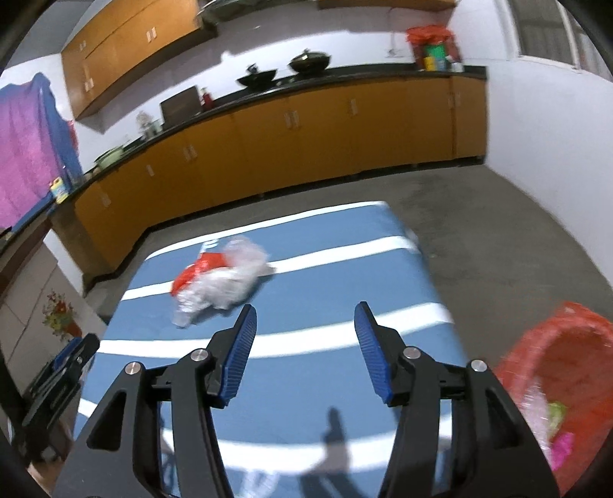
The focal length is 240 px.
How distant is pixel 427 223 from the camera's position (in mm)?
1124

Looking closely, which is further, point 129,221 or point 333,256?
point 129,221

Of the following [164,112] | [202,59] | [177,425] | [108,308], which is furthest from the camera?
[164,112]

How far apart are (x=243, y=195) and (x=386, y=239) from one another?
1524mm

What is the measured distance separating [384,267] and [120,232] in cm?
198.1

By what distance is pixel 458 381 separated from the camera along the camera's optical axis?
59 millimetres

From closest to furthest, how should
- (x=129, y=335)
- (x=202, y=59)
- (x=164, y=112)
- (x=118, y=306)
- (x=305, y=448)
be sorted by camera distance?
(x=305, y=448) → (x=129, y=335) → (x=118, y=306) → (x=202, y=59) → (x=164, y=112)

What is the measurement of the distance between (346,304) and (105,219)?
75.40 inches

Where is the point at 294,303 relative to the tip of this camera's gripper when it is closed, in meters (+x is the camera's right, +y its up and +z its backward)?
(-0.016, -0.032, -0.164)

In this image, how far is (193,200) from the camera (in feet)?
5.531

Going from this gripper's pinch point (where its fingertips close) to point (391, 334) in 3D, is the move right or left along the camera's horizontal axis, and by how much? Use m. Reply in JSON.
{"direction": "right", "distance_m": 0.033}

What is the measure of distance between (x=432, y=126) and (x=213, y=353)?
6.031 feet

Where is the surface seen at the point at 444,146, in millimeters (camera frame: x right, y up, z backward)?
(1047, 777, -1448)

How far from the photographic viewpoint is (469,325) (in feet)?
2.160

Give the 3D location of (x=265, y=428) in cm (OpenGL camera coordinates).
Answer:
(-3.9, -17.0, -17.5)

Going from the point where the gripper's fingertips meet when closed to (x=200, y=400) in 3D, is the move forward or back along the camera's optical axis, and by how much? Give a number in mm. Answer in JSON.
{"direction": "back", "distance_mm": 82}

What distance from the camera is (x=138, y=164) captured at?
1.437m

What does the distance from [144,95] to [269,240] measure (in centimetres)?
236.5

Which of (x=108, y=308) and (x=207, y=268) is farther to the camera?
(x=108, y=308)

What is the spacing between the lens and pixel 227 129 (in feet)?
4.497

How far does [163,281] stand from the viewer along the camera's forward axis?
39.4cm

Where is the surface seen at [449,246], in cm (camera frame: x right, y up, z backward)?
(67.0, 1.2, -96.0)

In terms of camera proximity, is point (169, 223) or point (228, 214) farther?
point (169, 223)

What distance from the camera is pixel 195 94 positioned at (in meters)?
1.571

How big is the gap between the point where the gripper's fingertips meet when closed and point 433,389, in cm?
8.4

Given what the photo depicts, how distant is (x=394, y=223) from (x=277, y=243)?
7.95 inches

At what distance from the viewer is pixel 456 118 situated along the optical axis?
128.9 cm
